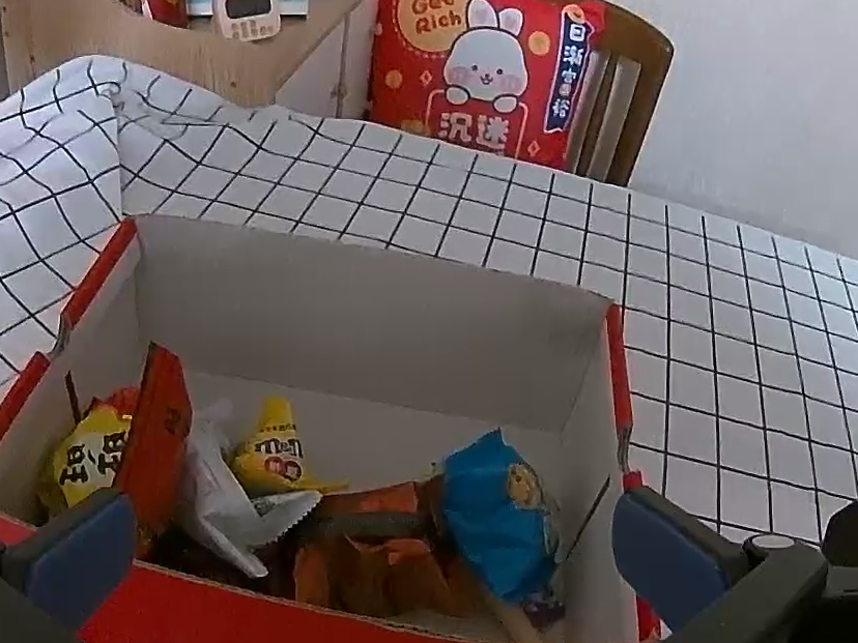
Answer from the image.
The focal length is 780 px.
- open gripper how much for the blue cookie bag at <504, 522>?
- It measures about 0.050 meters.
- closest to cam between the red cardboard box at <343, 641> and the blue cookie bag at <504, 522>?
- The red cardboard box is nearer.
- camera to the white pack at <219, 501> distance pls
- 0.332 meters, roughly.
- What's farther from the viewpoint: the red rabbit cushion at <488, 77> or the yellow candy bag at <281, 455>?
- My answer is the red rabbit cushion.
